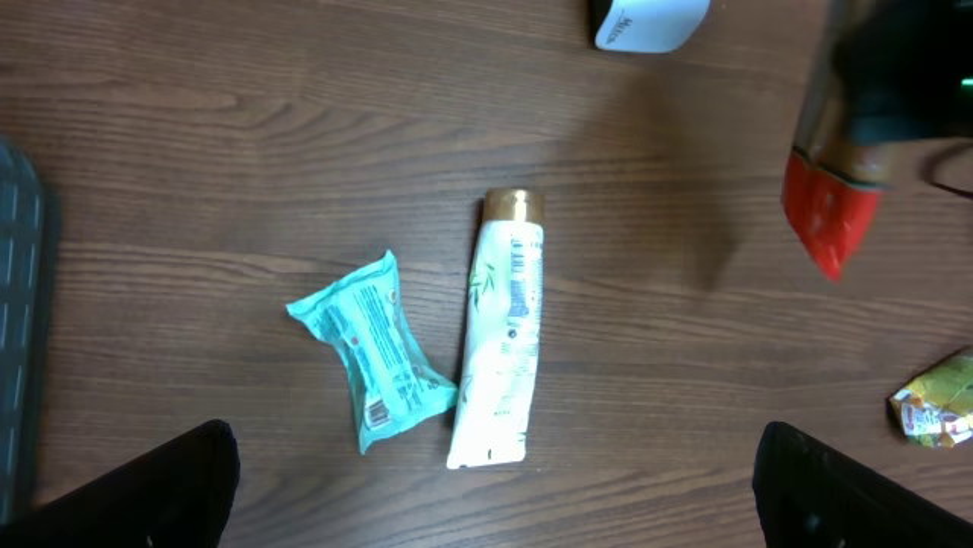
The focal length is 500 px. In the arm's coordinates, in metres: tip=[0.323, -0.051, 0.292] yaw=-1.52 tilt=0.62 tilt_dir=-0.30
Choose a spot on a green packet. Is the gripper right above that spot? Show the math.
Green packet: pixel (353, 314)
Where the gripper would land: (396, 364)
Offset right in the picture ≈ -0.031 m
Offset up in the picture ≈ 0.035 m
Picture right, in the arm's axes = (cos(yaw), sin(yaw)) = (cos(-1.52), sin(-1.52)) = (0.051, -0.999)
Picture up, in the arm's axes = (-sin(yaw), cos(yaw)) = (0.999, 0.051)
Move = offset right · picture right + offset up · picture up = -0.031 · (0.051, -0.999) + 0.035 · (0.999, 0.051) = (0.033, 0.033) m
New position = tip + move = (0.323, -0.051) + (0.033, 0.033) = (0.356, -0.018) m
Length of the move = √(0.033² + 0.033²) = 0.047 m
Lined up (within 0.02 m)? 0.047 ≥ 0.02, so no
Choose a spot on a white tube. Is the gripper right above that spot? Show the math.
White tube: pixel (508, 261)
Where the gripper would land: (396, 364)
Offset right in the picture ≈ 0.078 m
Offset up in the picture ≈ 0.076 m
Picture right, in the arm's axes = (cos(yaw), sin(yaw)) = (cos(-1.52), sin(-1.52)) = (0.051, -0.999)
Picture up, in the arm's axes = (-sin(yaw), cos(yaw)) = (0.999, 0.051)
Move = offset right · picture right + offset up · picture up = 0.078 · (0.051, -0.999) + 0.076 · (0.999, 0.051) = (0.080, -0.074) m
New position = tip + move = (0.323, -0.051) + (0.080, -0.074) = (0.403, -0.125) m
Length of the move = √(0.080² + (-0.074)²) = 0.109 m
Lined up (within 0.02 m)? 0.109 ≥ 0.02, so no
